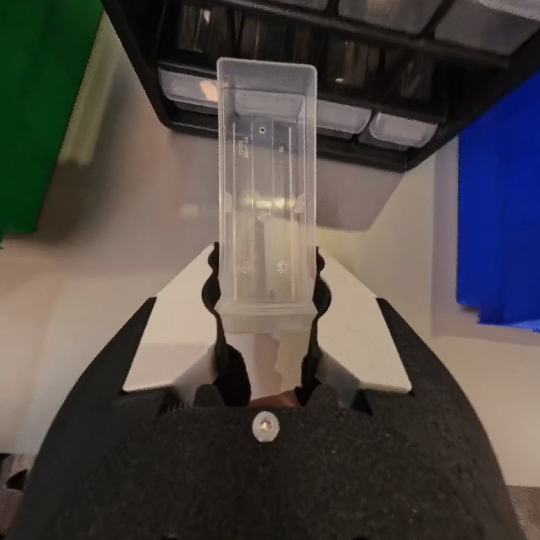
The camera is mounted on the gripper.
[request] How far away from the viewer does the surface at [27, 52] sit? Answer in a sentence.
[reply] From the lens, the surface at [27, 52] is about 17.1 cm away.
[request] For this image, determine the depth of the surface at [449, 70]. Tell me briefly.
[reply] The surface at [449, 70] sits 19.2 cm from the camera.
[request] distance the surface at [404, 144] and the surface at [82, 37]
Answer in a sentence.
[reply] The distance separating the surface at [404, 144] and the surface at [82, 37] is roughly 32.4 cm.
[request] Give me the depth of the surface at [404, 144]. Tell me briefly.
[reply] The surface at [404, 144] sits 20.7 cm from the camera.
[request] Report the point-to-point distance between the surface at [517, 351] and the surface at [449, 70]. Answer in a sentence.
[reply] Going straight from the surface at [517, 351] to the surface at [449, 70] covers 28.8 cm.
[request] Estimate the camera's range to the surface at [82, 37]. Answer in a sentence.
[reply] The surface at [82, 37] lies at roughly 22.0 cm from the camera.
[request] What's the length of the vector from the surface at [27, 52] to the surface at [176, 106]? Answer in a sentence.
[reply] In the real scene, the surface at [27, 52] and the surface at [176, 106] are separated by 10.4 cm, point to point.
